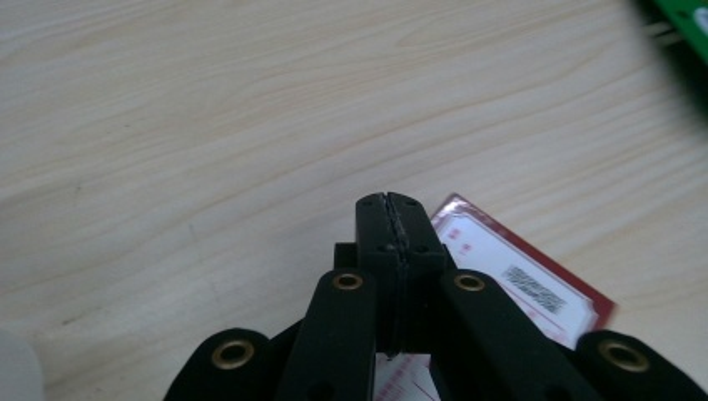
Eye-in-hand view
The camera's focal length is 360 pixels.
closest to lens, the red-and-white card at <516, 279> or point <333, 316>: point <333, 316>
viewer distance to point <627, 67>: 19 centimetres
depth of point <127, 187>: 15 centimetres
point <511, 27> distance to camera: 21 centimetres
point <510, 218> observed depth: 15 centimetres
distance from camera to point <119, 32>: 20 centimetres
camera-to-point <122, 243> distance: 14 centimetres
